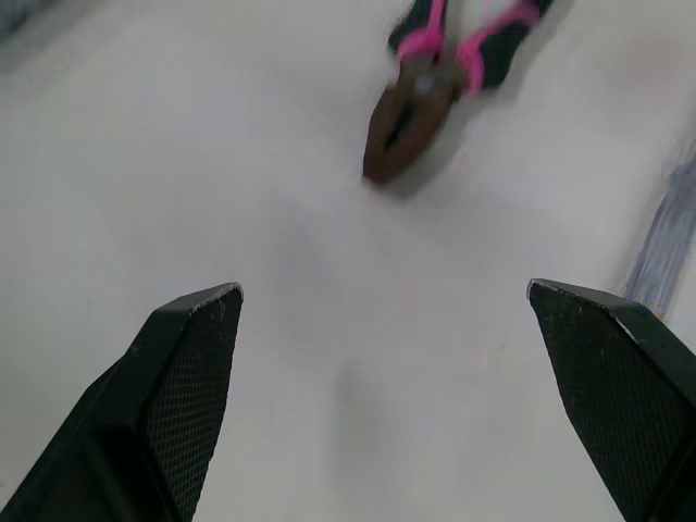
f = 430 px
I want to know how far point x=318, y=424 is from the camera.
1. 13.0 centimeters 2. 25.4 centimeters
1
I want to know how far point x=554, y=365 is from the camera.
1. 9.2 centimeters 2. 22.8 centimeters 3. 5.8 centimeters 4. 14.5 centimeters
1
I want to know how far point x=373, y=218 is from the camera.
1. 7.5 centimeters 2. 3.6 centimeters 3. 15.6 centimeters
3
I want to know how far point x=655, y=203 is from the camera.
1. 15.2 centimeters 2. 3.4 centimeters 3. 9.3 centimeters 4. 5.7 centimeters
1
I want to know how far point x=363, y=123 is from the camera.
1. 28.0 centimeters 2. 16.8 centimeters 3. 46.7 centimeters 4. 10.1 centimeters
2
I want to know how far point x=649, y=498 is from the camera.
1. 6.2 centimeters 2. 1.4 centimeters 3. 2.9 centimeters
1
